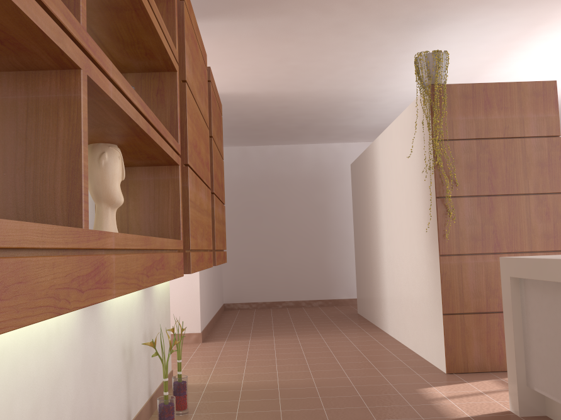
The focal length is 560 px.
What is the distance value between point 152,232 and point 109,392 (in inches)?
31.6

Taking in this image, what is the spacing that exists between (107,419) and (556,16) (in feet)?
13.0

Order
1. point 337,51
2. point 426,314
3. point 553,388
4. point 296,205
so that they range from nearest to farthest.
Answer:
point 553,388 < point 426,314 < point 337,51 < point 296,205

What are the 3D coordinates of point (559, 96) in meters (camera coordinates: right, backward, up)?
(3.16, -6.37, 1.29)

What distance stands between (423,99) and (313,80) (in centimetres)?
155

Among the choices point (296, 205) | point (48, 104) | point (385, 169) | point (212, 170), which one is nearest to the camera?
point (48, 104)

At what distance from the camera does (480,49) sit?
15.5 feet

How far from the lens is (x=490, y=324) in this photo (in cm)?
382

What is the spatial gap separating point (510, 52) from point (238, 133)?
152 inches

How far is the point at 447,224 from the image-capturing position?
3.84 m

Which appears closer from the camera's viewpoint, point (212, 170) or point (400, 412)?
point (400, 412)

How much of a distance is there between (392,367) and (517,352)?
4.40 feet

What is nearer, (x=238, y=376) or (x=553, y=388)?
(x=553, y=388)

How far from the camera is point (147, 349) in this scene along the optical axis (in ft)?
9.98

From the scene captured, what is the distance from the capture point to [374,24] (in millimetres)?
4089

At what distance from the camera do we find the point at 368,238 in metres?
6.47

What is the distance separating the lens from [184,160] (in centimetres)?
221

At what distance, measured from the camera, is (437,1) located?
147 inches

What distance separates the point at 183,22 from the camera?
2.25 m

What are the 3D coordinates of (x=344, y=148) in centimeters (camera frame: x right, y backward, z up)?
(99, -866, 95)

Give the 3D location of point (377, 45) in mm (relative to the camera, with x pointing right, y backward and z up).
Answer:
(783, -4516, 1331)

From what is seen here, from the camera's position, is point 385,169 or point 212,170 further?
point 385,169

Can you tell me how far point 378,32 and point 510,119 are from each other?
116cm
